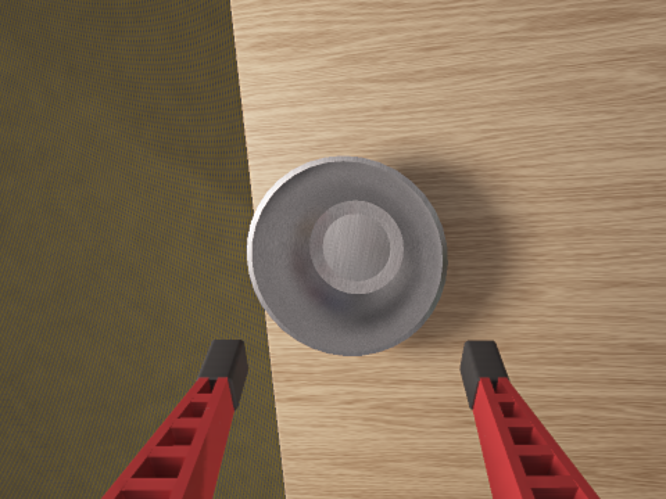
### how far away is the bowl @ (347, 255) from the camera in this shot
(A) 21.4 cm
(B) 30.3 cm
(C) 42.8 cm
B

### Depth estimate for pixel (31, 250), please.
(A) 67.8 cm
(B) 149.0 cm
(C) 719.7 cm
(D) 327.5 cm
B

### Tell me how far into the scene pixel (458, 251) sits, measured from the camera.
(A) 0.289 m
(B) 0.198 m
A

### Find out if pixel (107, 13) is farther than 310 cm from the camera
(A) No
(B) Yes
A

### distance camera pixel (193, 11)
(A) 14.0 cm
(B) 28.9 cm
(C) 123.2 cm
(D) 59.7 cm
C

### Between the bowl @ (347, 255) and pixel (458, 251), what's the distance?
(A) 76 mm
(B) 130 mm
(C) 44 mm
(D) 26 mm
A

